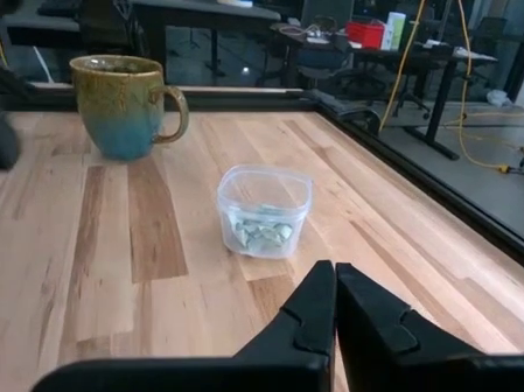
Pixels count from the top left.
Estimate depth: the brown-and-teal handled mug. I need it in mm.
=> Roughly 412 millimetres from the viewpoint.
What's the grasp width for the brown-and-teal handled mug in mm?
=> Probably around 120 millimetres.
